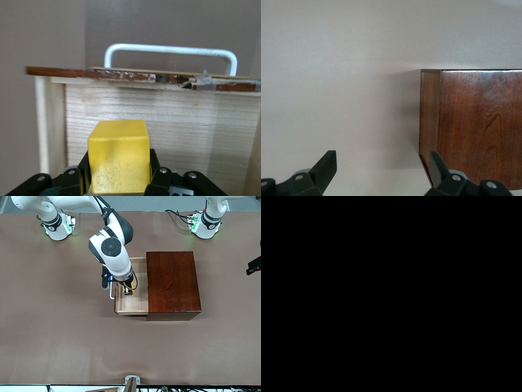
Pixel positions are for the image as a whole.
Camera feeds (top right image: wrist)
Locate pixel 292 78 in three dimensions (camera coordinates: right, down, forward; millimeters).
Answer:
(-358, -76, 563)

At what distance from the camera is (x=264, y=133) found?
0.593 m

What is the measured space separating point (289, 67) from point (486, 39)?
0.720 m

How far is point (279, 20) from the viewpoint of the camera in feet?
1.722

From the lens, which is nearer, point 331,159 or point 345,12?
point 331,159

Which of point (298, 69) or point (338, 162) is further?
point (338, 162)

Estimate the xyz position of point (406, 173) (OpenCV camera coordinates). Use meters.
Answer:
(0.057, 0.309, 0.661)

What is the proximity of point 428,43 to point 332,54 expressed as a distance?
0.345m

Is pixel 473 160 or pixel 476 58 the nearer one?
pixel 473 160

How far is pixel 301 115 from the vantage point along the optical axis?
0.589m

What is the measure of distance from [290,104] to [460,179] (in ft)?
2.088

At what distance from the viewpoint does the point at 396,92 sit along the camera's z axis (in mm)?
594

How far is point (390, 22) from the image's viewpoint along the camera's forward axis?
0.546 meters

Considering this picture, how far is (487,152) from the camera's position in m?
0.425

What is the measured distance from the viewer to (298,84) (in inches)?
22.34

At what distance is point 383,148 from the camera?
0.633 m

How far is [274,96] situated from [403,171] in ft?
1.890

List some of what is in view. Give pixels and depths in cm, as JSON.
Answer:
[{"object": "box", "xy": [477, 127], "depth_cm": 41.0}]
